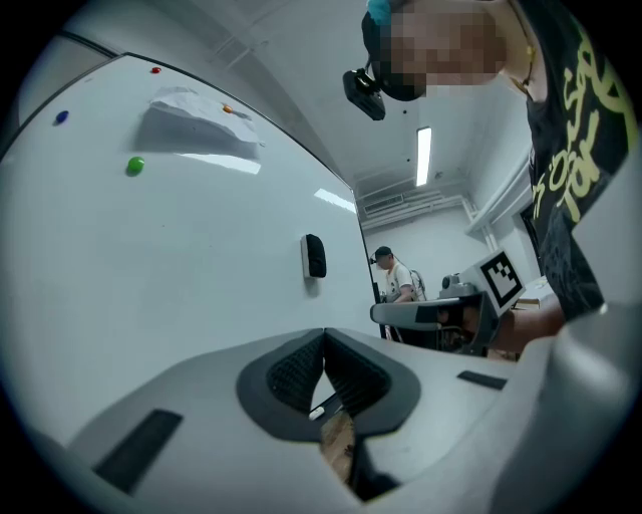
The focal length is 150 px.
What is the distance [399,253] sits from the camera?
11.507 ft

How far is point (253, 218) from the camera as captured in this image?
0.30m

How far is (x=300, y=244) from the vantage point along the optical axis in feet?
1.26

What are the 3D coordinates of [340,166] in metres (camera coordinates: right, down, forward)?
(0.375, -1.849, 2.820)

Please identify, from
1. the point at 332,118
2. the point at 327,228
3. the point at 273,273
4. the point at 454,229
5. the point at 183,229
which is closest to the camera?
the point at 183,229

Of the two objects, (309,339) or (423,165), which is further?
(423,165)

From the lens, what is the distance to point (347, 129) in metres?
2.07

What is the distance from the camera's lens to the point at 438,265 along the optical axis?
9.888ft

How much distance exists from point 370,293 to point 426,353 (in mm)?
608

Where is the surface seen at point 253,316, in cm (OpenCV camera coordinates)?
(-11.8, 10.4, 23.6)

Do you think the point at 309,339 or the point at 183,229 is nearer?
the point at 309,339

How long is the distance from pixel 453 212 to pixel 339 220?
422.7 cm

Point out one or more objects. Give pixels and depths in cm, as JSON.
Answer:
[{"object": "eraser", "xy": [316, 256], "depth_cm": 37.8}]

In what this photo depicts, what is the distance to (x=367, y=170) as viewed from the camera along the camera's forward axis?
2.96 m

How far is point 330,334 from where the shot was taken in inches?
3.81

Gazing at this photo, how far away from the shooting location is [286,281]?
316mm

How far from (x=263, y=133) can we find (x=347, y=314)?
0.65 m

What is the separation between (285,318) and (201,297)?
0.16 meters
